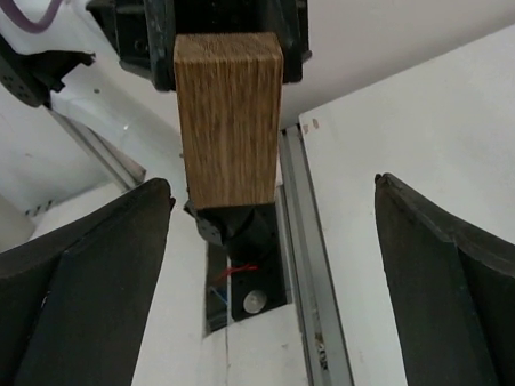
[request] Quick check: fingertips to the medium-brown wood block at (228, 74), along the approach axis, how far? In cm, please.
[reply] about 1.2 cm
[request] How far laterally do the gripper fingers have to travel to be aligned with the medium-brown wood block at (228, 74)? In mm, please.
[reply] left 11 mm
